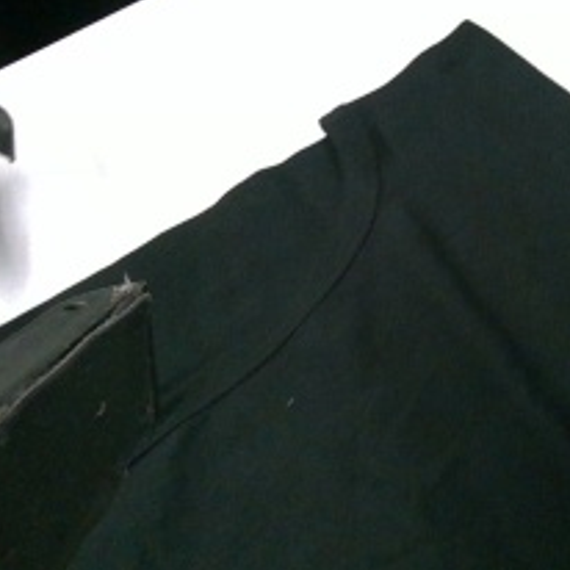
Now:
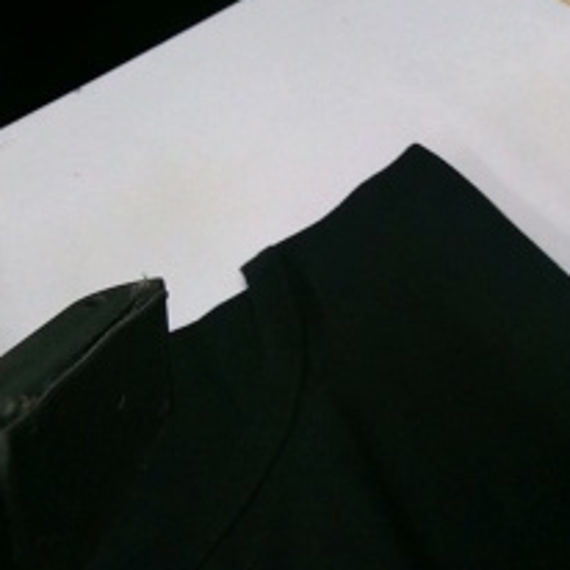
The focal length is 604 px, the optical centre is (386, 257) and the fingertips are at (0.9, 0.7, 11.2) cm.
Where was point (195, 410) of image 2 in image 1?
[286, 225]
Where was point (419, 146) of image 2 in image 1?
[470, 21]
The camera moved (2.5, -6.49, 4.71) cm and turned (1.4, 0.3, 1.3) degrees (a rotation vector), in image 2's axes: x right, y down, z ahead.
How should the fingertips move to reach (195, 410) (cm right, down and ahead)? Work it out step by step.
In image 1: (286, 225)
Lens distortion: small
With the camera's turn undone = (286, 225) rotated by (-1.4, -0.3, -1.3) degrees = (282, 242)
Disparity in y = 242 - 410 = -168 px
Pixels from centre = 242 - 257 = -15 px
Depth = (focal length * move down - pixels from centre * move ahead) / disparity = (604 * (-6.49) - (-15) * 4.71) / (-168) = (-3919.96 - (-70.65)) / (-168) = -3849.31 / (-168) = 22.9 cm
Right of the camera = (x - centre x) * depth / focal length = (195 - 386) * 22.9 / 604 = -7.2 cm
Down from the camera = (y - centre y) * depth / focal length = (410 - 257) * 22.9 / 604 = 5.8 cm
Offset = (right, down, depth) - fingertips = (-7.2, 5.8, 22.9) - (0.9, 0.7, 11.2) = (-8.1, 5.1, 11.7) cm
Would the fingertips close on that exact spot? no
